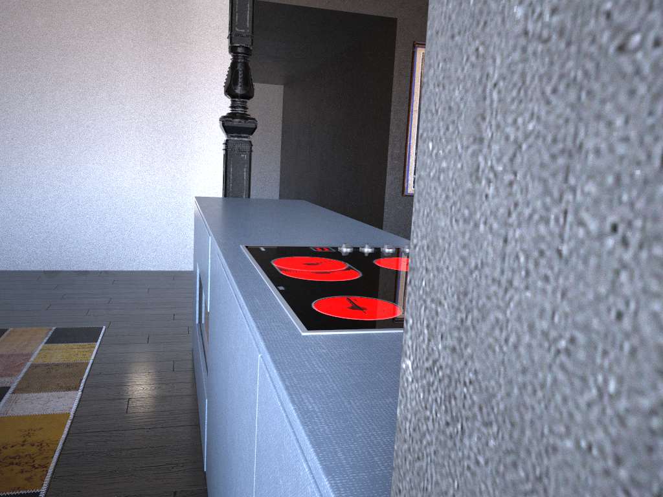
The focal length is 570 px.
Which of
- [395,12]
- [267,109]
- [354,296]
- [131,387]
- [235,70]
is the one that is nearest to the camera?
[354,296]

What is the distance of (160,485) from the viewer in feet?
6.14

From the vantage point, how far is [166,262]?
5198 mm

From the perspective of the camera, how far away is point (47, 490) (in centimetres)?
181

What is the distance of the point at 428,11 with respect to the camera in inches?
9.3

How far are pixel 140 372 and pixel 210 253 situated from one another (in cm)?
129

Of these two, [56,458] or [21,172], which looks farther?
[21,172]

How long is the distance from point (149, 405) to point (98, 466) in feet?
1.63

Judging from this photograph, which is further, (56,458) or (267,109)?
(267,109)

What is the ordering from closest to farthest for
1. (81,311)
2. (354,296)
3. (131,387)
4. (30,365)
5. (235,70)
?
(354,296) < (131,387) < (30,365) < (235,70) < (81,311)

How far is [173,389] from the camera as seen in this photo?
2.62m

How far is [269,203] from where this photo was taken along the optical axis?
2.90 meters

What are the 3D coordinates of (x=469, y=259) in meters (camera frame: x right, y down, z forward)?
(0.05, 0.00, 0.20)

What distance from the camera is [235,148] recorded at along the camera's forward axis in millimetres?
3291

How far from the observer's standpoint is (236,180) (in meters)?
3.33

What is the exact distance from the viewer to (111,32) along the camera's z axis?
188 inches

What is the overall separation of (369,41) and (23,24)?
130 inches

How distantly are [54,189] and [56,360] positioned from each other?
246 centimetres

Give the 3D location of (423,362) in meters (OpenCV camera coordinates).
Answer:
(0.04, 0.05, 0.24)

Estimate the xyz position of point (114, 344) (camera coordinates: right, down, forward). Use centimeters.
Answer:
(-120, 51, 318)

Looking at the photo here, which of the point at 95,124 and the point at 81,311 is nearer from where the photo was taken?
the point at 81,311

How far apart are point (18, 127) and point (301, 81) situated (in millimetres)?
5444

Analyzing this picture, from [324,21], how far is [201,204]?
3696 millimetres
